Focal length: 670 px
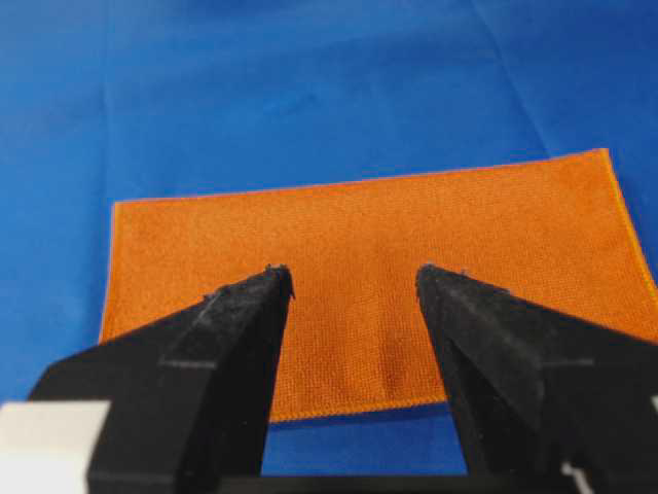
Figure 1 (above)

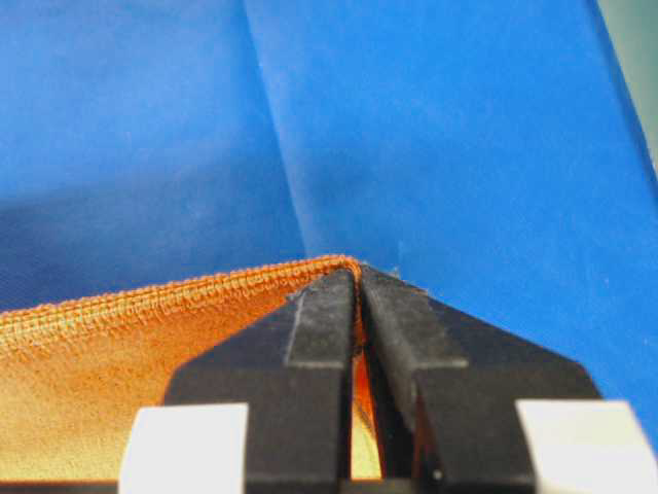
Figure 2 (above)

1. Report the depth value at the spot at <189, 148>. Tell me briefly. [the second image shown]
That's 27.9 centimetres.
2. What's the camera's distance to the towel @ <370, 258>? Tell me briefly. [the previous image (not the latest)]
Somewhere near 36.4 centimetres.
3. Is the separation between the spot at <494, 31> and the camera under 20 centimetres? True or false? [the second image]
false
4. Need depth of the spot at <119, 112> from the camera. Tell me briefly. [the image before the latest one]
It's about 47.1 centimetres away.
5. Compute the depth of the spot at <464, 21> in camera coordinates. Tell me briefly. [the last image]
The spot at <464, 21> sits about 32.4 centimetres away.
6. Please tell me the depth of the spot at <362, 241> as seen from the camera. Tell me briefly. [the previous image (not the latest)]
I'd estimate 37.1 centimetres.
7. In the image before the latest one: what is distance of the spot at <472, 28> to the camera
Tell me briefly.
The depth is 49.0 centimetres.
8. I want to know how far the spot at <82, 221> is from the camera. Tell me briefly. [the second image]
It's roughly 26.2 centimetres from the lens.
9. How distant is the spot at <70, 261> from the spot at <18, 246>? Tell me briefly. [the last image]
Around 2.0 centimetres, point to point.
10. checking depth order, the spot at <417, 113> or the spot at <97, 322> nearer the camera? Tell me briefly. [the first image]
The closer one is the spot at <97, 322>.
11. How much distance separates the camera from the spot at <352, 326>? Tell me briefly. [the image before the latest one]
The spot at <352, 326> sits about 33.9 centimetres away.
